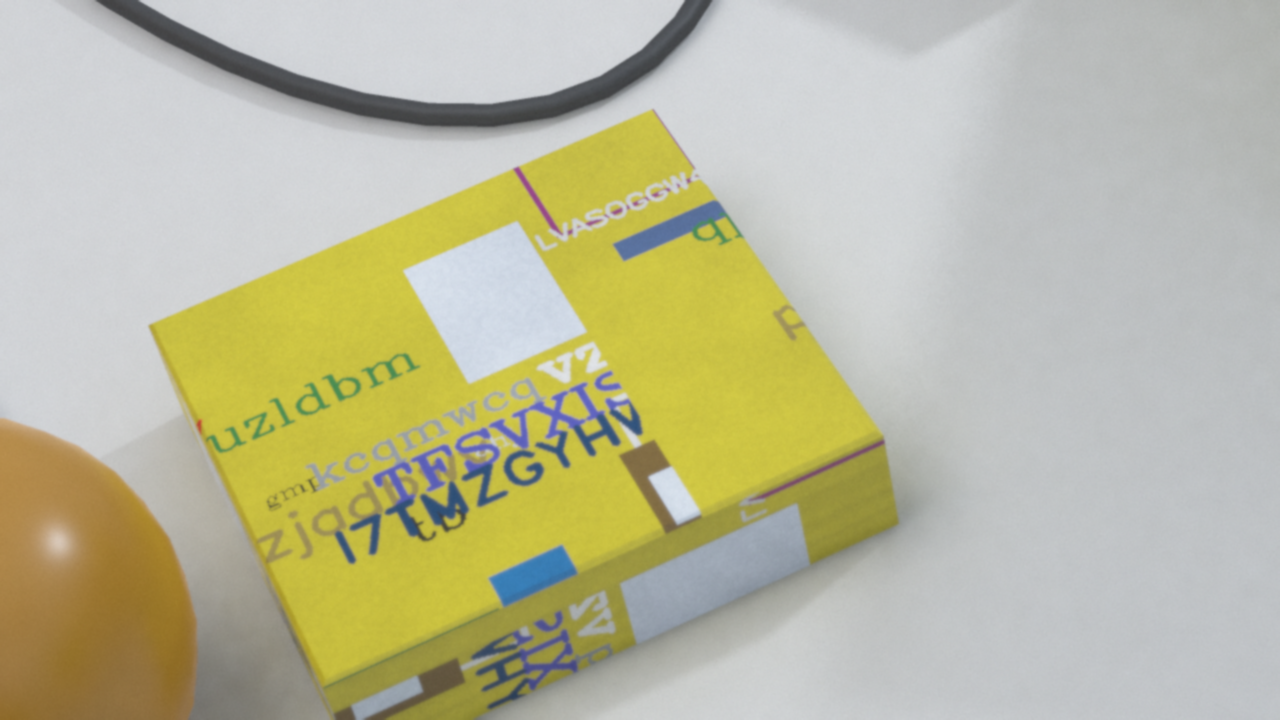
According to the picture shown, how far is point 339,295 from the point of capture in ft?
1.712

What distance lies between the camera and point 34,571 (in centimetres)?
44.4

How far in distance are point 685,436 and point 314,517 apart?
0.185 ft

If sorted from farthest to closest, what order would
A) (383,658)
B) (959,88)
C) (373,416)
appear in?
(959,88) → (373,416) → (383,658)

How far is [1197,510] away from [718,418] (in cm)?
7.2

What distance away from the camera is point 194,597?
0.513m

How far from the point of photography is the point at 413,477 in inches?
19.38

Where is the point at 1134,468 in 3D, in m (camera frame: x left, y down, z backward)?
(-0.075, 0.016, -0.498)

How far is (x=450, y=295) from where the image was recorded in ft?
1.698

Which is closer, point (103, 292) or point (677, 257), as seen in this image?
point (677, 257)

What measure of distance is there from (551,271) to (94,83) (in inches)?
4.98

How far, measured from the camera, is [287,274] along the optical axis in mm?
527

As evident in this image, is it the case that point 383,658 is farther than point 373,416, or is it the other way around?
point 373,416

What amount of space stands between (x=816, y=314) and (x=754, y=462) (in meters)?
0.055

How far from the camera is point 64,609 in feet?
1.457

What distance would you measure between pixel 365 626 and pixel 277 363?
0.057 m

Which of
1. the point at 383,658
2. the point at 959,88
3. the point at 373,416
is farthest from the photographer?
the point at 959,88

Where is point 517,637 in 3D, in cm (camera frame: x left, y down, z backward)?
(1.8, 4.0, -47.8)

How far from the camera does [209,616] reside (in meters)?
0.510

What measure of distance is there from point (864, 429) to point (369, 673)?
80mm

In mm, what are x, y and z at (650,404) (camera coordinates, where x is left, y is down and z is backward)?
(-2, 7, -494)

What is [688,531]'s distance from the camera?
47.9 cm
